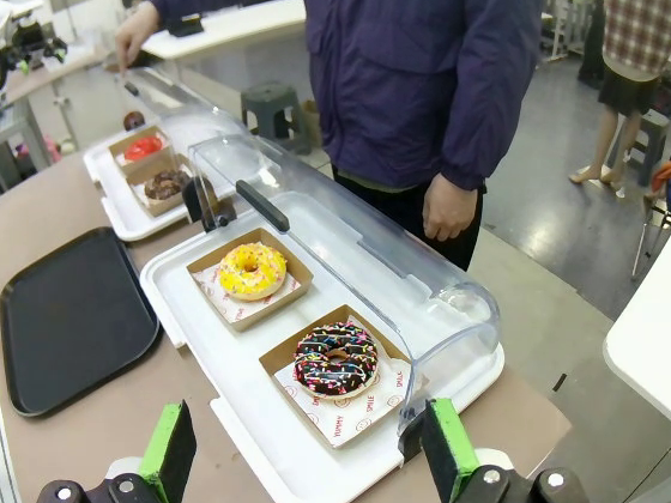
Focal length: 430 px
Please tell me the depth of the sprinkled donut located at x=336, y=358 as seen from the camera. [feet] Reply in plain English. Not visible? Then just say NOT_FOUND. The camera sees the sprinkled donut located at x=336, y=358 at a depth of 1.5 ft.
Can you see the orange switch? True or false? false
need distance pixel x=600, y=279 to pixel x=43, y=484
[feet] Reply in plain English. Measured point to point, pixel x=600, y=279 and pixel x=43, y=484 are 6.4 ft apart.
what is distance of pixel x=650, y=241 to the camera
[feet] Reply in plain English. Seen from the camera, pixel x=650, y=241 lies at a depth of 5.8 ft.
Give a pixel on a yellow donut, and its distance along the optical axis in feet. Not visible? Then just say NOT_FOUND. x=253, y=271, 2.0 ft
